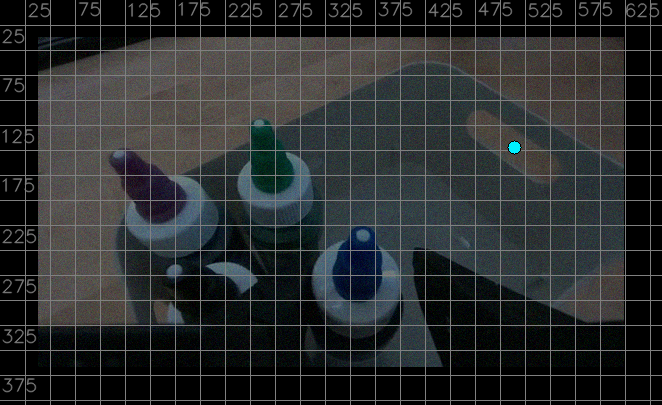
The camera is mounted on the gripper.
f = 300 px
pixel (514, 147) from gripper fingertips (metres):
0.210
